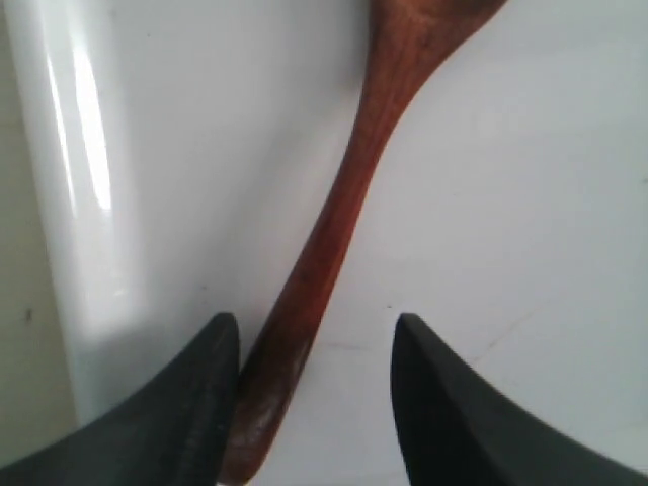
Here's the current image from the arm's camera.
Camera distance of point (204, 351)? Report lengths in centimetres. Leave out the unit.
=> 9.6
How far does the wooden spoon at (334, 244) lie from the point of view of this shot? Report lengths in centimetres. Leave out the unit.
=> 11.7
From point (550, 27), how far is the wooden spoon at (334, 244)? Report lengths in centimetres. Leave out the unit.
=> 8.7
